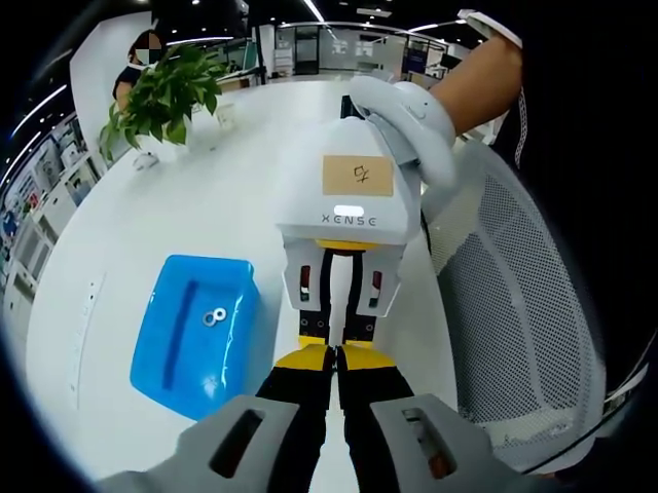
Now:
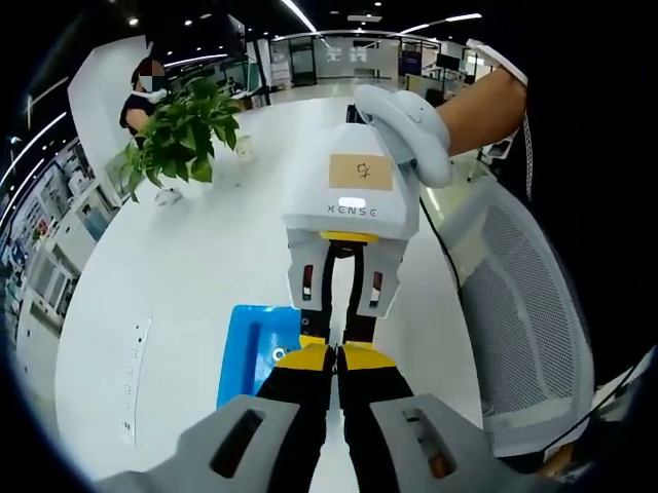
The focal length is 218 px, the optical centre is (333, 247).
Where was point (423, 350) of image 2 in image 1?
[386, 334]
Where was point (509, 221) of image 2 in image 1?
[501, 188]
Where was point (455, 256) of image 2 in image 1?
[435, 231]
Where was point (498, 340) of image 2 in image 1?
[484, 332]
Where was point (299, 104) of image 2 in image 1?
[295, 84]
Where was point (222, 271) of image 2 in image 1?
[176, 228]
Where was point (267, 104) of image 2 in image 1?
[262, 83]
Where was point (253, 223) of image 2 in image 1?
[217, 183]
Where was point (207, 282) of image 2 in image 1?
[160, 239]
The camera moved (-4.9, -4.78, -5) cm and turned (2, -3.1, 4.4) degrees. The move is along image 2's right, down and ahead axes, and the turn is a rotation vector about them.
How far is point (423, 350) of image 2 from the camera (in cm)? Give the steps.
Same point in image 1: (386, 334)
Lens distortion: too large to triangulate
Depth: about 26.4 cm
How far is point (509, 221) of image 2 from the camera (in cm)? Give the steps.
Same point in image 1: (501, 188)
Lens distortion: too large to triangulate
Depth: about 26.5 cm
